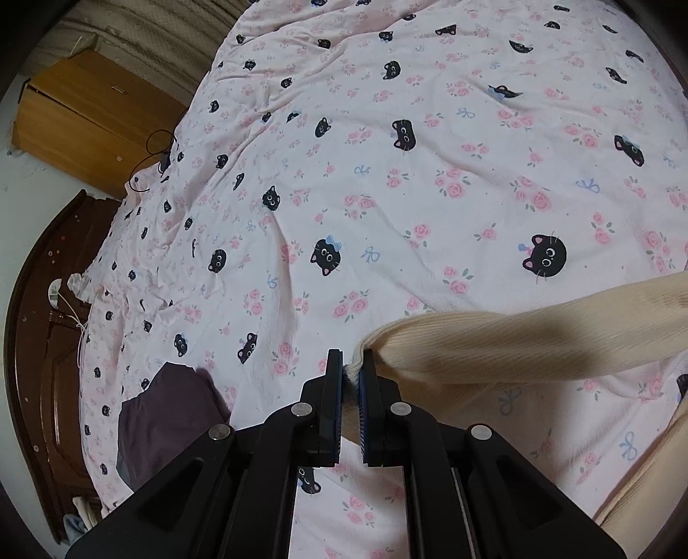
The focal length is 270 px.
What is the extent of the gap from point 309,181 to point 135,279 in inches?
22.19

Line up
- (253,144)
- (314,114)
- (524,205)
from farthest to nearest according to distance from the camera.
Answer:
1. (253,144)
2. (314,114)
3. (524,205)

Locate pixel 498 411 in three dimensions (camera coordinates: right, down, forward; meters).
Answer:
(0.084, 0.065, 0.116)

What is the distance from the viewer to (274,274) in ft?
0.810

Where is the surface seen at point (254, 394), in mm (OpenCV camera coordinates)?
(-77, 88, 207)

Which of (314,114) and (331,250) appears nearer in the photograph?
(331,250)

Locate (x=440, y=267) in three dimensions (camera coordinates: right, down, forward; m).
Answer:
(0.062, -0.016, 0.163)

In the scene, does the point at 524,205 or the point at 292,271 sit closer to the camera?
the point at 524,205

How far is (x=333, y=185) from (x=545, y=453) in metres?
0.270

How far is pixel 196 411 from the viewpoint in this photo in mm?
205

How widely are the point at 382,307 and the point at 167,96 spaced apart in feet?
6.393

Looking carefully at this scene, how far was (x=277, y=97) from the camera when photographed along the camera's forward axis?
40.5 cm

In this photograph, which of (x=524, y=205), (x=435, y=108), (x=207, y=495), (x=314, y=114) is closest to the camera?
(x=207, y=495)

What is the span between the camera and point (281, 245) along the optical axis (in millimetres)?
259

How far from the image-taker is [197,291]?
0.334m

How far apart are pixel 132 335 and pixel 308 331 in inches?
21.54

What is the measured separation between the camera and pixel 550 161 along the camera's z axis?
12.8 cm

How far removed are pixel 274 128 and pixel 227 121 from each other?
0.146 m

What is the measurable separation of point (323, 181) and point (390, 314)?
0.521ft

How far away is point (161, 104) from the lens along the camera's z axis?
1.014 meters

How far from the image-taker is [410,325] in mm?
119

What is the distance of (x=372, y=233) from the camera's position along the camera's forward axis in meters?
0.201

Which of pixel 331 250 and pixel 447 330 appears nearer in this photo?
pixel 447 330
